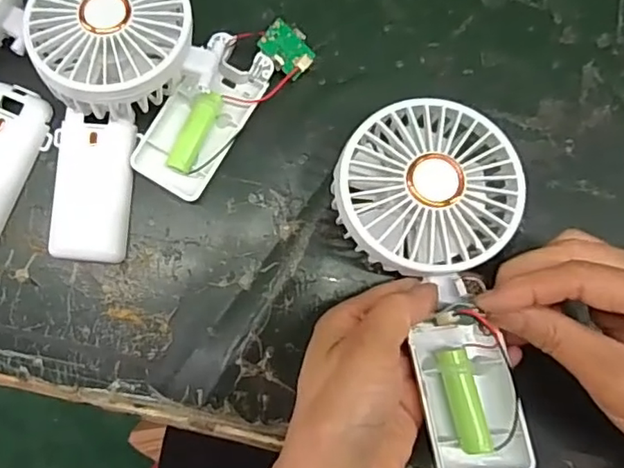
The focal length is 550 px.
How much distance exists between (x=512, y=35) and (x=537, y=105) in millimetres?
44

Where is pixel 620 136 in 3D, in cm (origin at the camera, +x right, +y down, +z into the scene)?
(16.3, -5.5, 35.9)

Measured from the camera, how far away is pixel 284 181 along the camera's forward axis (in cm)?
32.3

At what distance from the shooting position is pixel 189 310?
1.005ft

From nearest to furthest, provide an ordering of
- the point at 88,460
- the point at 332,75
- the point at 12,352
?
1. the point at 12,352
2. the point at 332,75
3. the point at 88,460

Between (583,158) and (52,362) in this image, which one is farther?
(583,158)

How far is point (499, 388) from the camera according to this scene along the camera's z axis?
1.006 ft

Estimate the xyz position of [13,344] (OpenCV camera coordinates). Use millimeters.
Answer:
(-169, 64, 286)

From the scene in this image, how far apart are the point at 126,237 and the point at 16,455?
2.853ft

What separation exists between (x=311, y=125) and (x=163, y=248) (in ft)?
0.365

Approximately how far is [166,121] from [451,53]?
6.69 inches

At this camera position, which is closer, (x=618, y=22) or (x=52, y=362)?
(x=52, y=362)

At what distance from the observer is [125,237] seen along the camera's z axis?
29.9cm

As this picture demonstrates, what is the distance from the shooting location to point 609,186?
354 millimetres

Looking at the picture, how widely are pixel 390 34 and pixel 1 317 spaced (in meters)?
0.280

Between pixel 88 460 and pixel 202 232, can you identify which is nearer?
pixel 202 232

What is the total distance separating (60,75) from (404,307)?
0.656 ft

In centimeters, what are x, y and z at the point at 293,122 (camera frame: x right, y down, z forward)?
(-1.3, -6.5, 32.8)

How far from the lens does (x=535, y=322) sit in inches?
11.13

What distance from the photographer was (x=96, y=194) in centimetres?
29.0

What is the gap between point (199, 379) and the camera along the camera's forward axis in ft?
0.983

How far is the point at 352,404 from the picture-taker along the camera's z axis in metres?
0.247

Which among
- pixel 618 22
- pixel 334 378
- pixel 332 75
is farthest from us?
pixel 618 22
